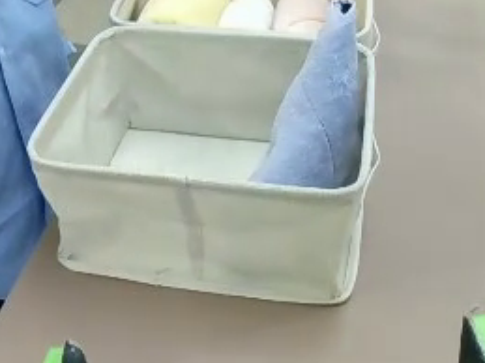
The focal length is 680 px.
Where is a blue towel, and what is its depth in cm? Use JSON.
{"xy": [315, 128], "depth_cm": 58.4}
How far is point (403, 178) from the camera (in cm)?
70.1
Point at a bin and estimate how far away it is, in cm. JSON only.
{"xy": [150, 145], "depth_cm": 75.3}
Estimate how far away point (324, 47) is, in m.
0.580
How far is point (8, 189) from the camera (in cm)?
80.5
